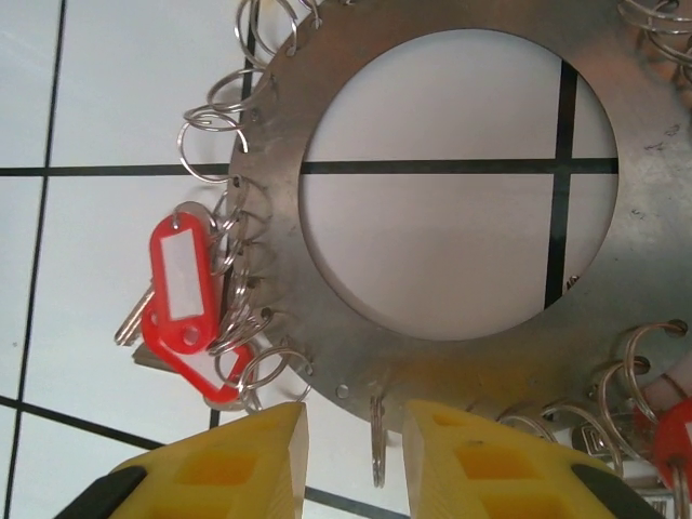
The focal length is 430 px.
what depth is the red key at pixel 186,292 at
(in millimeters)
144 millimeters
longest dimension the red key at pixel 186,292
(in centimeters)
4.8 centimeters
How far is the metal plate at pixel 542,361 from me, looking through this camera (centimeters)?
10.7 centimeters
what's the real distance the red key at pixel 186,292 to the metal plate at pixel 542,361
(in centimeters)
11.1 centimeters
